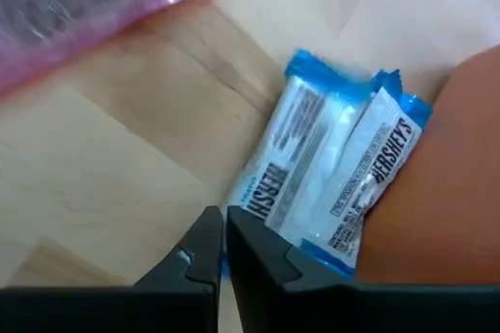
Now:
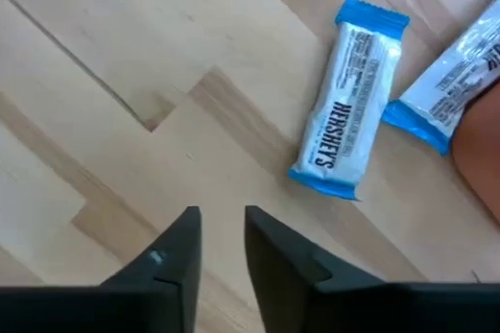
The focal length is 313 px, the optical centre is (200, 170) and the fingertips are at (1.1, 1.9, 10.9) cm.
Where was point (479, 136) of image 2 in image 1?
[378, 255]
